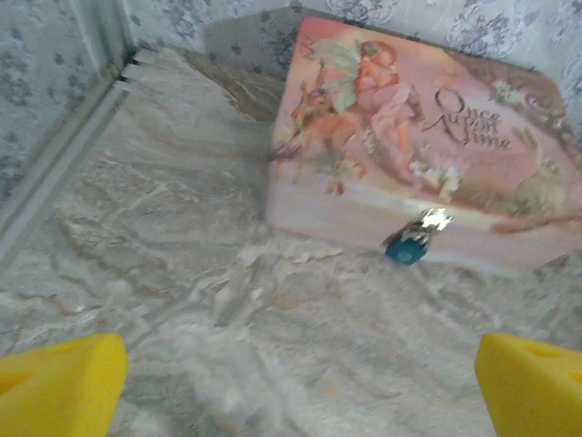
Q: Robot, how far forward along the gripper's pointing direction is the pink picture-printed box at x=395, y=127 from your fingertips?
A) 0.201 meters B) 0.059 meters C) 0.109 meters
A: A
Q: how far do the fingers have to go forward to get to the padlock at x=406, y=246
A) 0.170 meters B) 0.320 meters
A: A
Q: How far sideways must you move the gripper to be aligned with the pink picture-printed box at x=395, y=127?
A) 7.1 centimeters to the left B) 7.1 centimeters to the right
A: B
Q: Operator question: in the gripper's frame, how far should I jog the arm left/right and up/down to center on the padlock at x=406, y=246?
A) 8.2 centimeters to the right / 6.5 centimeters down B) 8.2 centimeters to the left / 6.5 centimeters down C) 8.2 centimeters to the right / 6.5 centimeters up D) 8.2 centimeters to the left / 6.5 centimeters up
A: A
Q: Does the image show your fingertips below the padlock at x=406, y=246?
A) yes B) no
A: A
